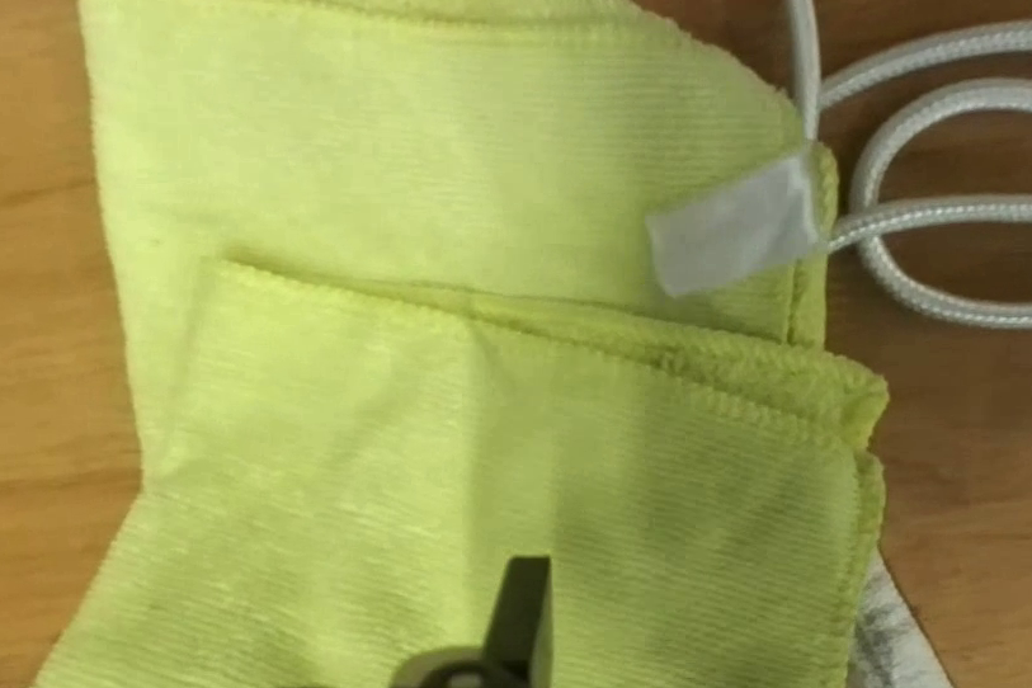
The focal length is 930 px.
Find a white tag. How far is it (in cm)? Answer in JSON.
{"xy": [738, 225], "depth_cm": 18.4}
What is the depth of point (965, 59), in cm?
19.5
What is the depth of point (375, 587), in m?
0.195
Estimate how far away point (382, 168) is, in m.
0.196
